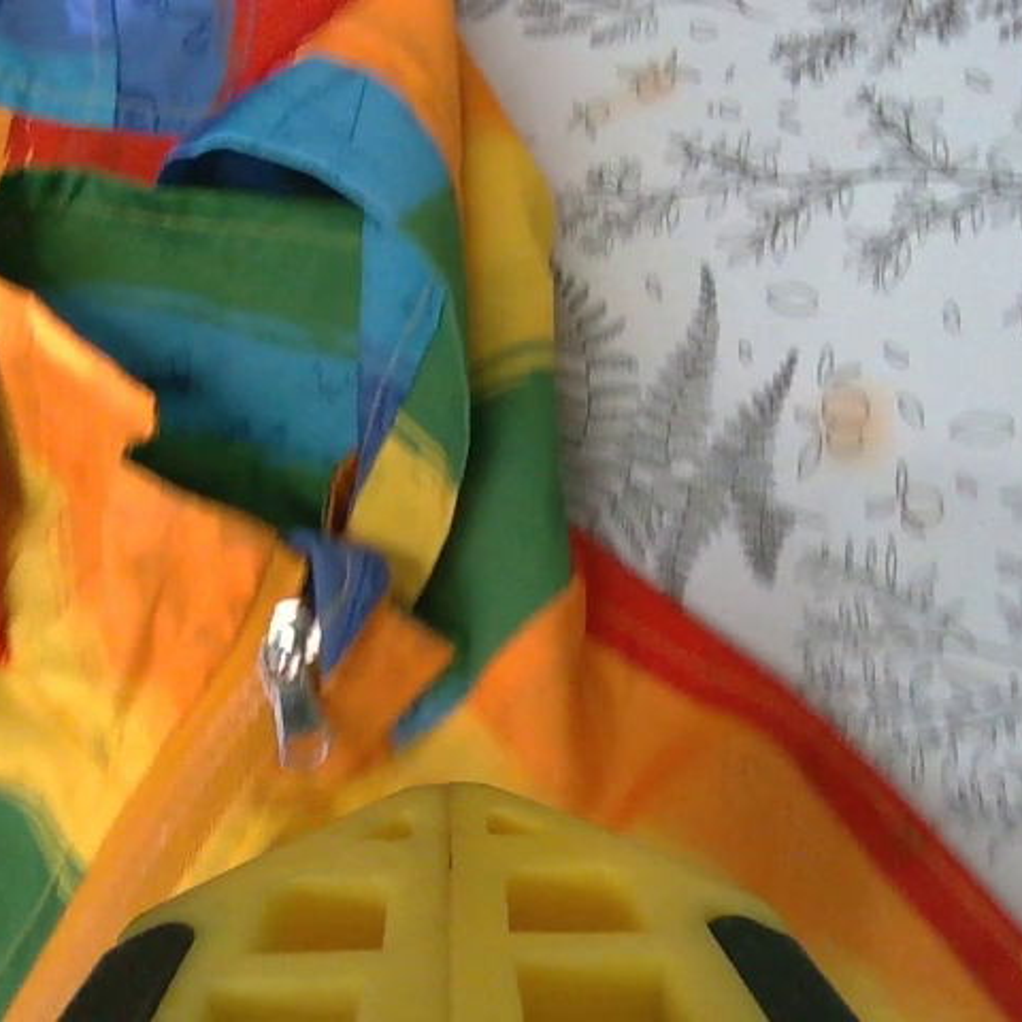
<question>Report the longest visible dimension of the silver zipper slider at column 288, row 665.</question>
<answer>1.3 inches.</answer>
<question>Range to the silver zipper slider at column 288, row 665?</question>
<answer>5.9 inches.</answer>
